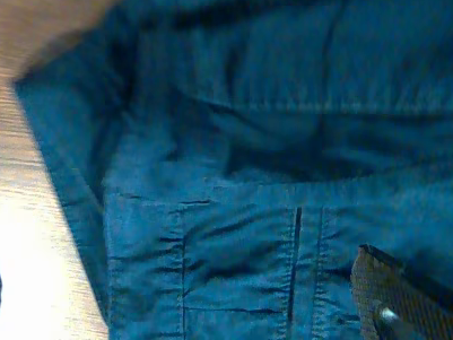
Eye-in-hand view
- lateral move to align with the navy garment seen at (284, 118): Right 58mm.
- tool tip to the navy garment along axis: 113mm.
